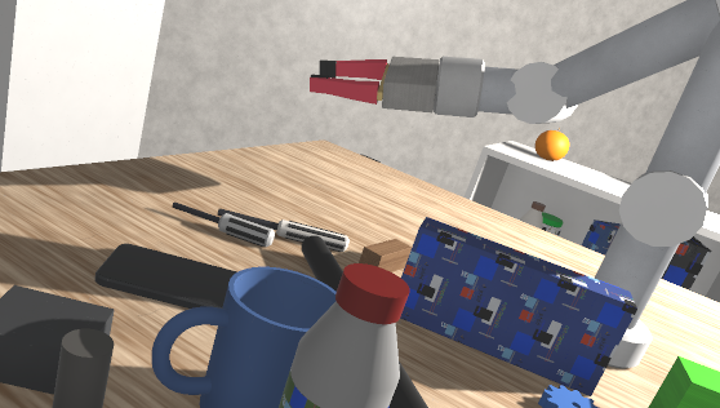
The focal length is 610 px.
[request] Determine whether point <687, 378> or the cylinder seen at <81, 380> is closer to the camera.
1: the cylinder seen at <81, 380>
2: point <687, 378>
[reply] 1
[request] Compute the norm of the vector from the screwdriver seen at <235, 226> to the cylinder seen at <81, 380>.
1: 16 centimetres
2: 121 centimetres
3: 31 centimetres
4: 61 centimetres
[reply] 3
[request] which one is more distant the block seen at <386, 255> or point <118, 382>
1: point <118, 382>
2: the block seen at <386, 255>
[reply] 2
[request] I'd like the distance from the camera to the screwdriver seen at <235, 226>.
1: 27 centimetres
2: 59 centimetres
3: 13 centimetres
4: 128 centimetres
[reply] 2
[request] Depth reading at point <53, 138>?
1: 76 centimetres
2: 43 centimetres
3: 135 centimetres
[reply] 3
